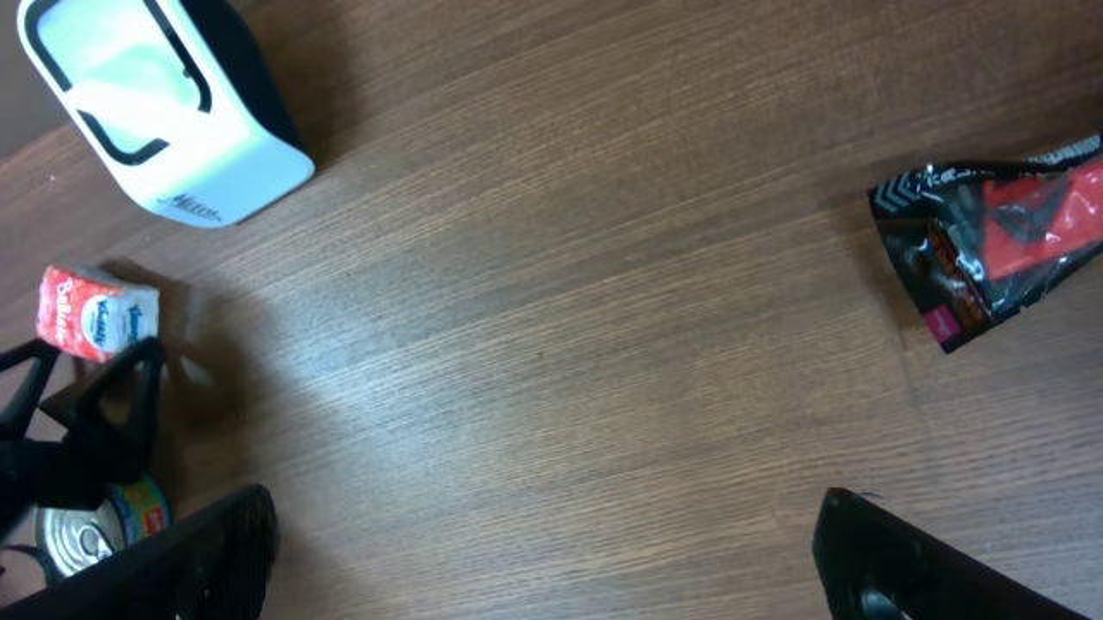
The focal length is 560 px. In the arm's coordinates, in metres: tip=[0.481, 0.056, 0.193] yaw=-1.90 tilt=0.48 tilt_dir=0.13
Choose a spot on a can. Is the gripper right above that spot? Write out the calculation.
Can: at (81, 536)
Where the gripper would land: (636, 375)
Offset right in the image ≈ -0.341 m
Offset up in the image ≈ -0.109 m
Image right, in the arm's axes = (cos(yaw), sin(yaw)) = (cos(-1.90), sin(-1.90)) = (-0.323, -0.946)
Image up, in the arm's axes = (-sin(yaw), cos(yaw)) = (0.946, -0.323)
Move = offset right × image right + offset up × image up = -0.341 × (-0.323, -0.946) + (-0.109) × (0.946, -0.323) = (0.007, 0.358) m
Target = tip + move = (0.481, 0.056) + (0.007, 0.358) = (0.488, 0.414) m
Distance to move = √(0.007² + 0.358²) = 0.358 m
Lined up (within 0.02 m)? 0.358 ≥ 0.02, so no
